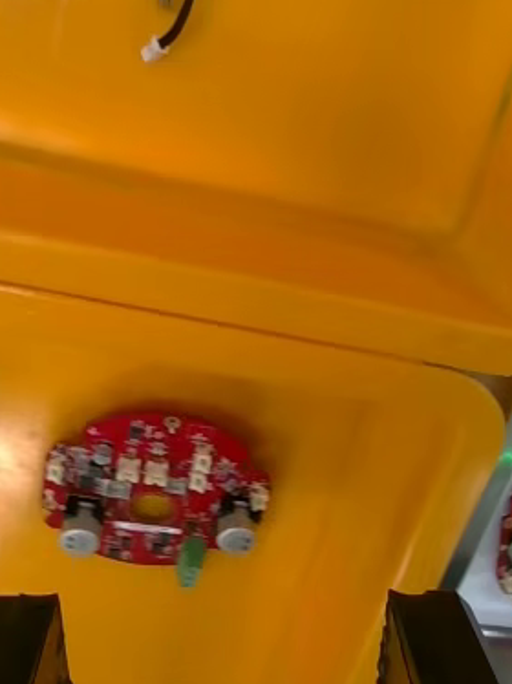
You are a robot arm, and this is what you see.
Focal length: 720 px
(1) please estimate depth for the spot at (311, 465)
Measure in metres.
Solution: Somewhere near 0.310 metres.
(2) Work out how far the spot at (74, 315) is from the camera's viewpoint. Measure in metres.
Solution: Estimated at 0.198 metres.
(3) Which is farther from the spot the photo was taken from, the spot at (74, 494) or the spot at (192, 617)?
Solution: The spot at (192, 617) sits farther back.
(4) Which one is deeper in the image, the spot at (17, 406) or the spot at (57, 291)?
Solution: I'd go with the spot at (17, 406).
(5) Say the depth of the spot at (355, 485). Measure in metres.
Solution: It's roughly 0.302 metres from the lens.
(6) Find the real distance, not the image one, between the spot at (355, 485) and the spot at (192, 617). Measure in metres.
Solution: It comes to 0.110 metres.
